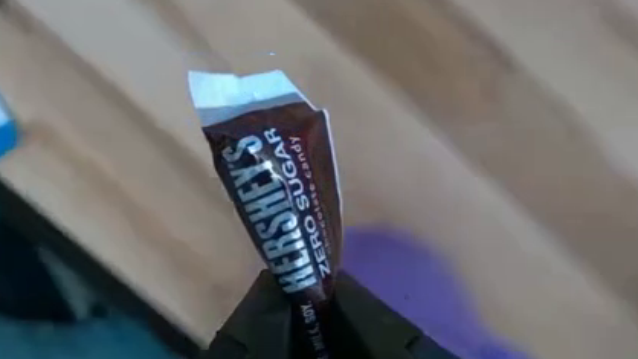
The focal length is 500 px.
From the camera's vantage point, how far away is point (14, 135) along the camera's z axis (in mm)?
257

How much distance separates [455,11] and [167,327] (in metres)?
0.234

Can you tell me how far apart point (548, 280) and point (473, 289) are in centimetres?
3.8

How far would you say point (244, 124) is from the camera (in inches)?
3.33

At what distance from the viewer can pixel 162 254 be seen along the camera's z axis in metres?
0.276

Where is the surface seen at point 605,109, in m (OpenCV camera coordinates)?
(0.123, -0.030, 0.230)

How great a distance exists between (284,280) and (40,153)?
23.3cm

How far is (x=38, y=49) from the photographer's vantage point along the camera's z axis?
245mm

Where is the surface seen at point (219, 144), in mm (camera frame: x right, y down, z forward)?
(-17, -6, 81)

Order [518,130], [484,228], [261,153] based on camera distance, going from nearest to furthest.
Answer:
[261,153] < [518,130] < [484,228]

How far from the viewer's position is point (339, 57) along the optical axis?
23.3cm

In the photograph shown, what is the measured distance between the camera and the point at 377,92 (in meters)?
0.237

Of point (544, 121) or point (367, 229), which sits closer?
point (544, 121)

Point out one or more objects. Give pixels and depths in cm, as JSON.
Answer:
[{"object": "dark brown candy bar", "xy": [286, 208], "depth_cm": 8.4}]

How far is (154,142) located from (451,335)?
19.4 cm

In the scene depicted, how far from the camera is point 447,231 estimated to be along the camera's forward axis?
26.7 centimetres

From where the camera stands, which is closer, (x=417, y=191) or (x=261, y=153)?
(x=261, y=153)

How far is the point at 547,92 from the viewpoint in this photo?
0.230 meters
